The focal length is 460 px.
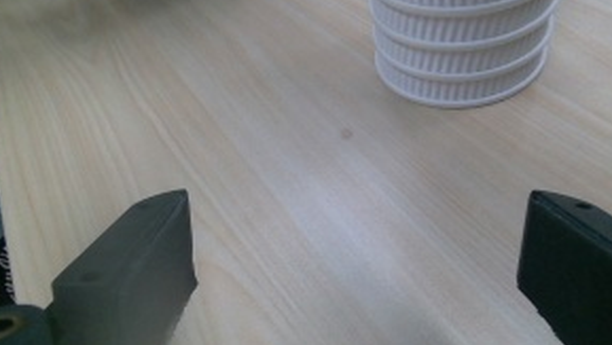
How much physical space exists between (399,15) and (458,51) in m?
0.027

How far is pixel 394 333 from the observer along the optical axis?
0.141 m

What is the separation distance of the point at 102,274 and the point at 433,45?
0.150 metres

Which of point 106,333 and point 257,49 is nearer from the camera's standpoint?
point 106,333

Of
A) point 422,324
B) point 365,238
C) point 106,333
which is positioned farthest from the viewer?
point 365,238

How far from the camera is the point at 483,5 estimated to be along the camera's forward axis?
0.536 ft

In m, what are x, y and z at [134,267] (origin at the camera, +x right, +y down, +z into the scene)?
(-0.025, 0.014, 0.068)

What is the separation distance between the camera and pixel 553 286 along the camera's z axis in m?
0.085

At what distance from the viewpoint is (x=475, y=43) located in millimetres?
174

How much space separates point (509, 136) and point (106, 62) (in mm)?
235

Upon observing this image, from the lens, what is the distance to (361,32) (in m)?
0.251

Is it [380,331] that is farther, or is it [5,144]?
[5,144]

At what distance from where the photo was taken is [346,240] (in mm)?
167

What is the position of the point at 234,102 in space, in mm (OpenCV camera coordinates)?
(-36, -35, 233)

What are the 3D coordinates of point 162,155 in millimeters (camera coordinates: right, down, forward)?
(-67, -8, 218)

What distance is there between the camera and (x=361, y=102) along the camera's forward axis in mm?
213

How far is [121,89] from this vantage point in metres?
0.262

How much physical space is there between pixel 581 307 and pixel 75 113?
25.7 centimetres

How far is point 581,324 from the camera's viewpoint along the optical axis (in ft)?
0.256

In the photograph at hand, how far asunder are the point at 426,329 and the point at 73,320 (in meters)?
0.106

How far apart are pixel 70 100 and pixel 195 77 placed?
0.250 ft

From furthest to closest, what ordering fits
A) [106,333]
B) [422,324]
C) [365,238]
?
[365,238]
[422,324]
[106,333]

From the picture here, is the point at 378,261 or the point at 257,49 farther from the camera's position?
the point at 257,49
